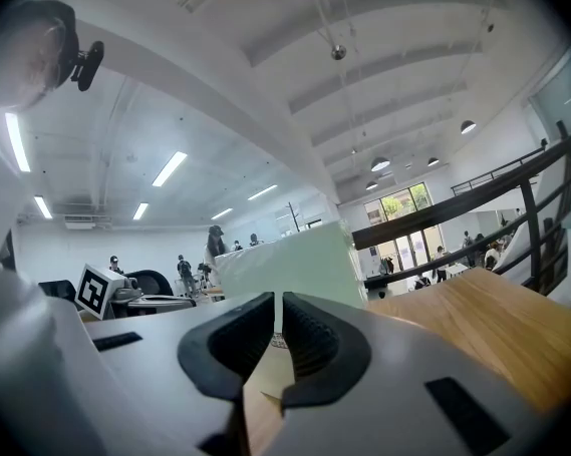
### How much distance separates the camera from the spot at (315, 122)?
I'd say 342.1 cm.

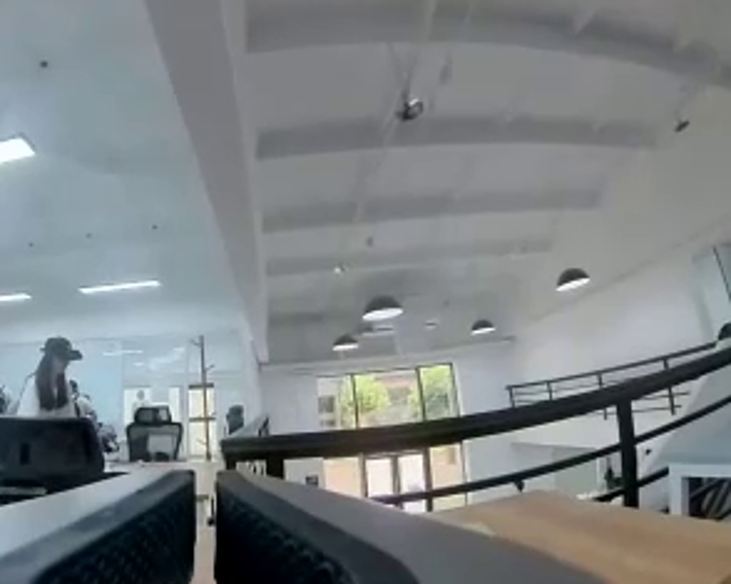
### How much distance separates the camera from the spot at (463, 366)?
I'd say 809.4 cm.

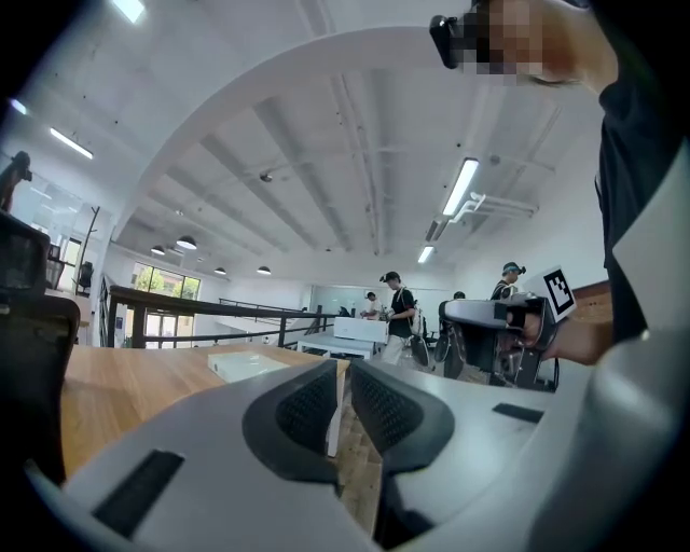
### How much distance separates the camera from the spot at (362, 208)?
I'd say 406.6 cm.

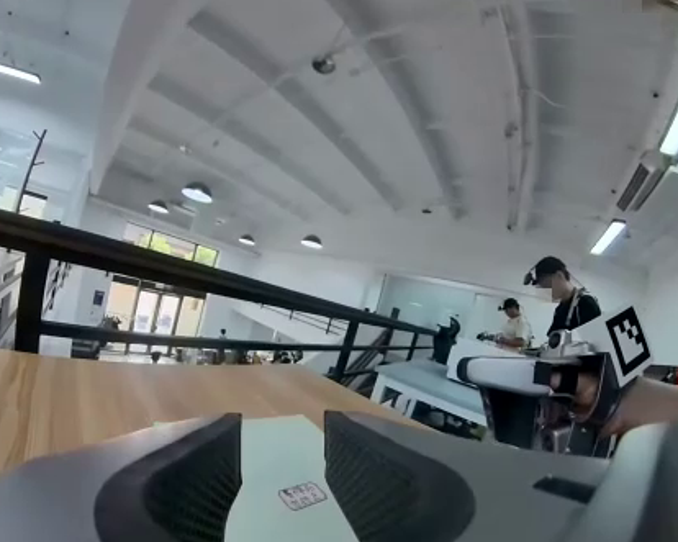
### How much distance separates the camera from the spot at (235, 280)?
I'd say 73.6 cm.

